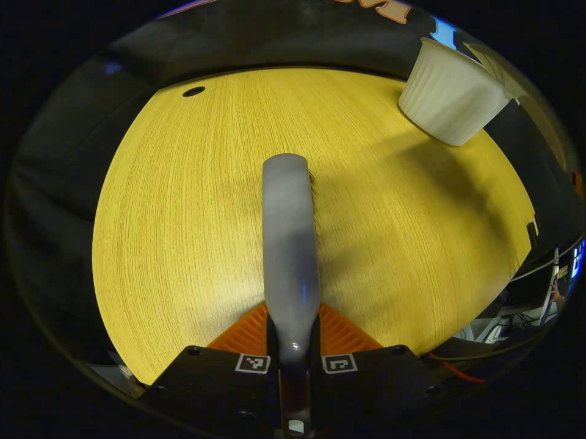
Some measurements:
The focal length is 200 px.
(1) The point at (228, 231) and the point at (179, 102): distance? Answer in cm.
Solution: 27.7
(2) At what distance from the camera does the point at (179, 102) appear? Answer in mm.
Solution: 227
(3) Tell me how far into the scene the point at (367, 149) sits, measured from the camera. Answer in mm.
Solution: 206
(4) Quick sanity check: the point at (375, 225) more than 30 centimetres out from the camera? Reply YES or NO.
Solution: NO
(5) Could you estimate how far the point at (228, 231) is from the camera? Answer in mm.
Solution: 163
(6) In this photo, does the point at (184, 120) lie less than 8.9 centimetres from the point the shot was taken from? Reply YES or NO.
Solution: NO
